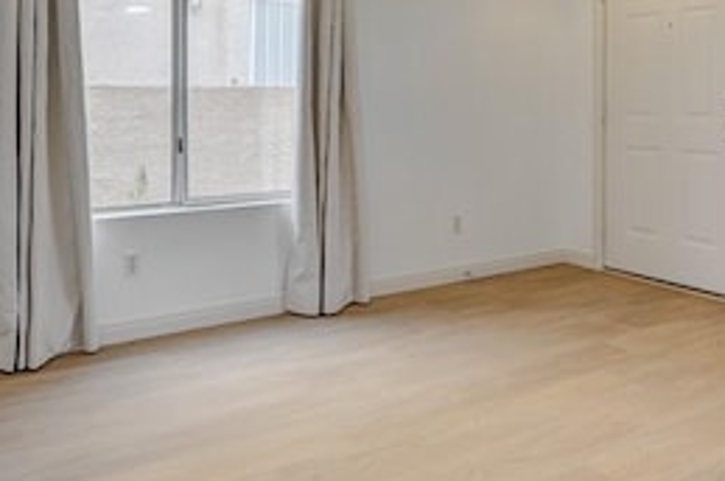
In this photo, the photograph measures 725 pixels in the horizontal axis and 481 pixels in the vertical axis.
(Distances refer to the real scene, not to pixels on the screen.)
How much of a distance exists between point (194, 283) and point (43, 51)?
140 cm

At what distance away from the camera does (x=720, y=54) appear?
4395 millimetres

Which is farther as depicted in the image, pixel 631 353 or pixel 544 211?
pixel 544 211

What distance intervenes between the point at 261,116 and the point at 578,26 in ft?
7.98

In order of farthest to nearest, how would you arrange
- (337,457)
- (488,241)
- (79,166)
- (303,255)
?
1. (488,241)
2. (303,255)
3. (79,166)
4. (337,457)

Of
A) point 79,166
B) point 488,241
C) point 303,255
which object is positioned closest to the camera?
point 79,166

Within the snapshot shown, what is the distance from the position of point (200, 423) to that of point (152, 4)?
2011 mm

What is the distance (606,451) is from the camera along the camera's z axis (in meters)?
2.75

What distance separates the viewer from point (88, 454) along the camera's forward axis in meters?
2.69

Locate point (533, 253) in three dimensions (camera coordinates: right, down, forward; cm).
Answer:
(115, 4, 537)

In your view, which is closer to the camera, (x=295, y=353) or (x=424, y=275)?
(x=295, y=353)

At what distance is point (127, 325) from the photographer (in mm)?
3790

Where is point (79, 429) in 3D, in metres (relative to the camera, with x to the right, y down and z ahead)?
(-1.01, 0.65, 2.87)

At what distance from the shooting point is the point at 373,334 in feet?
12.9

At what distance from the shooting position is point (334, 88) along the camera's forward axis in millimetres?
4069

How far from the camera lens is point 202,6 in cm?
383

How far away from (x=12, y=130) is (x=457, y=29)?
2728 millimetres

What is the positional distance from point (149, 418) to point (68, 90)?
142cm

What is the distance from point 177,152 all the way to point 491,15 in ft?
7.43

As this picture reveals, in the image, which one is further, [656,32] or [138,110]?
[656,32]

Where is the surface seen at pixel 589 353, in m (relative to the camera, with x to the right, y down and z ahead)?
(1.03, 0.48, 3.70)

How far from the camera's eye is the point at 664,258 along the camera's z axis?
493 centimetres

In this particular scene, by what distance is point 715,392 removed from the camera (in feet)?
10.7
